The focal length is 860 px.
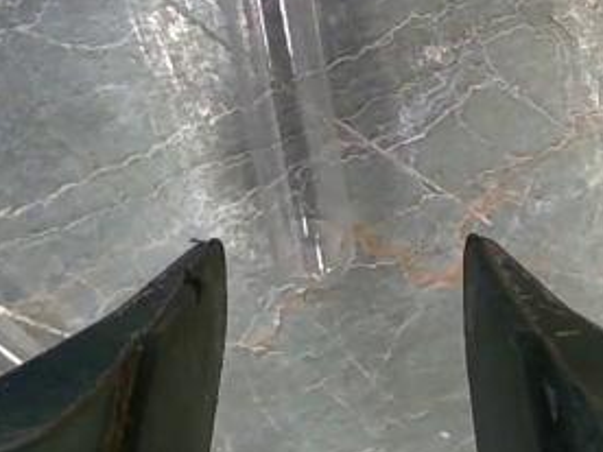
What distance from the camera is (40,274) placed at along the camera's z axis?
0.201 meters

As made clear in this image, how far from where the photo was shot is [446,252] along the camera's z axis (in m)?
0.193

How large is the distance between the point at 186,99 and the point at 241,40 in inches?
0.69

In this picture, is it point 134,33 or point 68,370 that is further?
point 134,33

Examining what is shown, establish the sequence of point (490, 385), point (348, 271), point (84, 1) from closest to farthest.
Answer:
point (490, 385)
point (84, 1)
point (348, 271)

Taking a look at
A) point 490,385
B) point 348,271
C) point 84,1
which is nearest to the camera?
point 490,385

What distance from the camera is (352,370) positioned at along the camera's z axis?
0.680 feet

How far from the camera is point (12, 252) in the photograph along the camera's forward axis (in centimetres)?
19.9

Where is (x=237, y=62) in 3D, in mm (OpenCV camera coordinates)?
(-13, -34, 179)

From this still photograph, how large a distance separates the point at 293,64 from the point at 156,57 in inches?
1.13

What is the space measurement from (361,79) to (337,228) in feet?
0.113

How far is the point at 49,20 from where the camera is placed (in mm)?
177

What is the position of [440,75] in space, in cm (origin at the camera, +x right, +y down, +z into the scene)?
(2.9, -3.2, 17.7)

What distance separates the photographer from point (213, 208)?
0.192 meters

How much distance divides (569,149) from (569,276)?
3.1 cm

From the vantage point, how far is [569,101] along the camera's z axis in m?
0.178

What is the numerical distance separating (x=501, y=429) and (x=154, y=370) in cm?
4.6

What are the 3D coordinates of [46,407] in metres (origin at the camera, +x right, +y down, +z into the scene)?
(-0.023, 0.017, 0.082)

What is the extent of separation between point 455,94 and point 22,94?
9.2cm

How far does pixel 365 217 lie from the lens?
7.52 inches

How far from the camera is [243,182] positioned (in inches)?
7.46

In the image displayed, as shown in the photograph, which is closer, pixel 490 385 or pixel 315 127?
pixel 490 385

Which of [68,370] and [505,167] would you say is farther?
[505,167]
